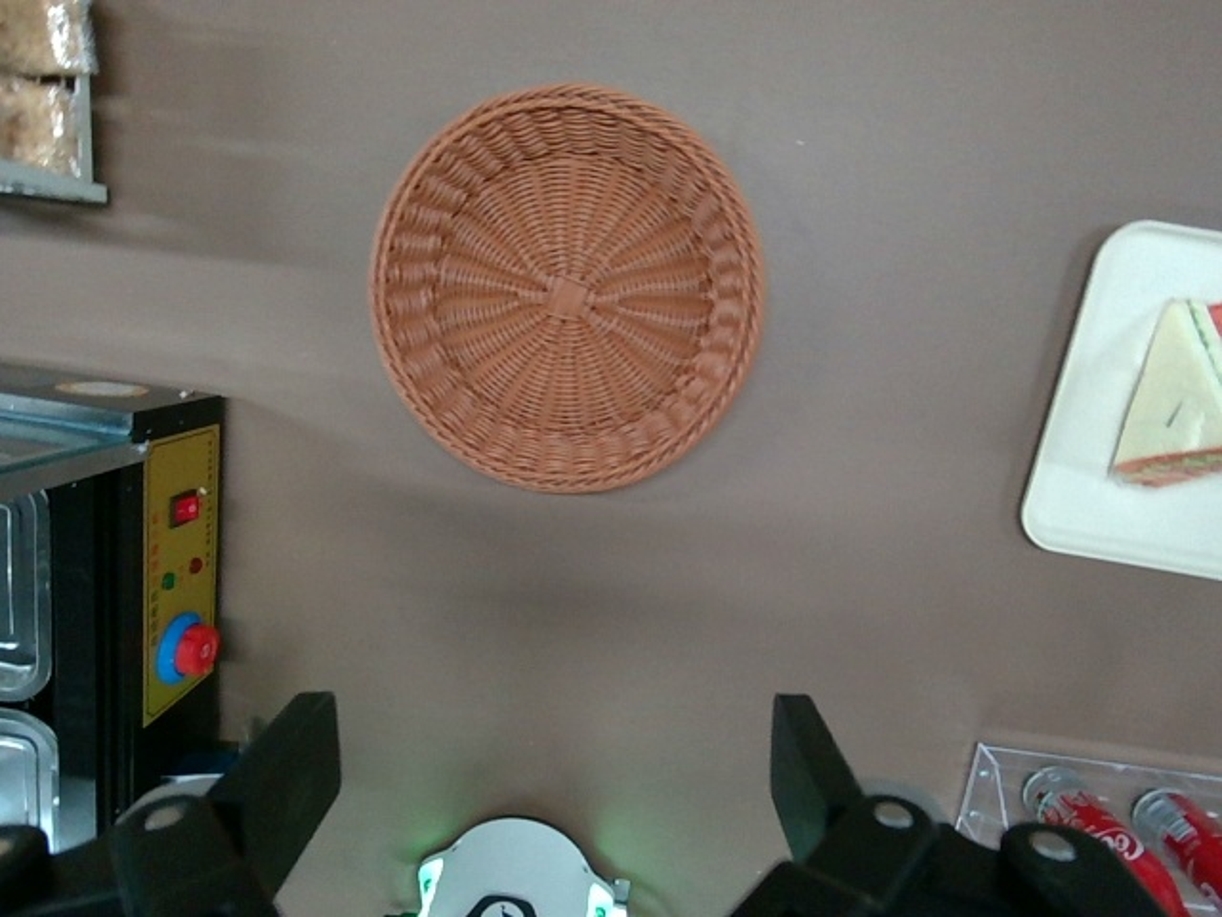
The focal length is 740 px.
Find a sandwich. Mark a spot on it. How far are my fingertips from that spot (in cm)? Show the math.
Where the fingertips would meet: pixel (561, 706), depth ≈ 16.3 cm
Sandwich: pixel (1175, 396), depth ≈ 58.8 cm
Forward = object depth - fingertip depth = 58.8 - 16.3 = 42.5 cm
Right of the fingertips ≈ 45.9 cm
Down from the fingertips ≈ -11.0 cm
Total distance = √(forward² + right² + down²) = √(42.5² + 45.9² + (-11.0)²) = 63.5 cm
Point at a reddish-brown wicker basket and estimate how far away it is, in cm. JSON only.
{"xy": [568, 287], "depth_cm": 58.5}
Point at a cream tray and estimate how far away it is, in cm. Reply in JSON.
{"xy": [1127, 518], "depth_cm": 60.9}
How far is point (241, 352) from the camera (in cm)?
62.2
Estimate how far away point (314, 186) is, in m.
0.591
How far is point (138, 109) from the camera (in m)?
0.585
